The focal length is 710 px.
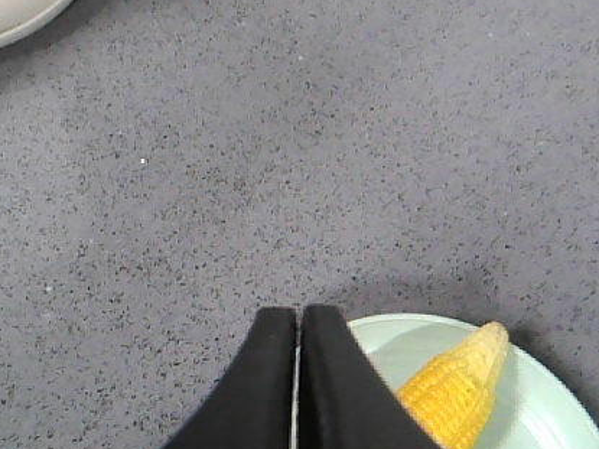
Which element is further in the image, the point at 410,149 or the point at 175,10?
the point at 175,10

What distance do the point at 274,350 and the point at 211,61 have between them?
0.42 m

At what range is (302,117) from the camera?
468mm

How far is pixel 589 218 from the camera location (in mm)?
422

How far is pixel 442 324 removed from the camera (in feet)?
1.23

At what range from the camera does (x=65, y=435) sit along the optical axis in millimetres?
388

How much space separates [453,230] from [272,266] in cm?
10.9

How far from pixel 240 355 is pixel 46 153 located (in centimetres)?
40.7

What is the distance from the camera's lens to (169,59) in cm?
49.8

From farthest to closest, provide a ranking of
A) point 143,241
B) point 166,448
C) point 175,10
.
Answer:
point 175,10 > point 143,241 > point 166,448

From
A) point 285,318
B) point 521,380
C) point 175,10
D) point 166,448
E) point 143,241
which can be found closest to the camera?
point 166,448

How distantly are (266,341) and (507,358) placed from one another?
0.29 m

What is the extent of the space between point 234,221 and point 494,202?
156 mm

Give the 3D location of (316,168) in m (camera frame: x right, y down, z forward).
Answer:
(0.011, -0.035, 0.450)

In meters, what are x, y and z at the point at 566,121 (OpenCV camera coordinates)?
(0.168, -0.065, 0.453)

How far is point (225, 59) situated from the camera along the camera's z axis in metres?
0.49

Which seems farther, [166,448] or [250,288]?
[250,288]

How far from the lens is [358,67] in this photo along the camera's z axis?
483 mm

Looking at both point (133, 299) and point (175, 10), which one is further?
point (175, 10)

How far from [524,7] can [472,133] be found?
113 mm

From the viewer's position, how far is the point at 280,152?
45.7 centimetres

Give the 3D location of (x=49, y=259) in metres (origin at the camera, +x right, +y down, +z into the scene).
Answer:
(-0.149, 0.021, 0.435)

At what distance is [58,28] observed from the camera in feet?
1.70
